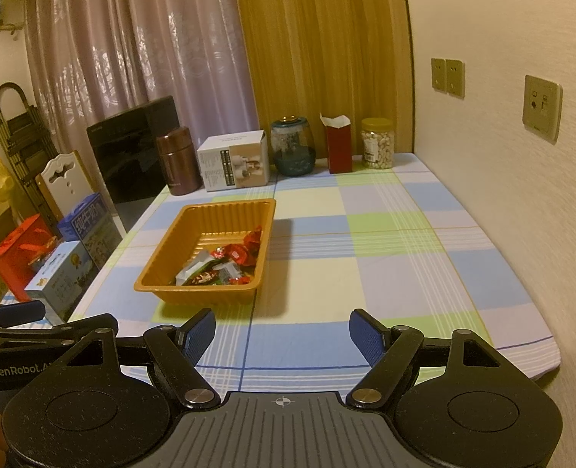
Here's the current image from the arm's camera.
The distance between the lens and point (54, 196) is 113.3cm.
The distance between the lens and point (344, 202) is 67.7cm.
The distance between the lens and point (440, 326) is 35.0cm.
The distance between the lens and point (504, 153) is 40.4cm.
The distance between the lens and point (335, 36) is 69.6cm.
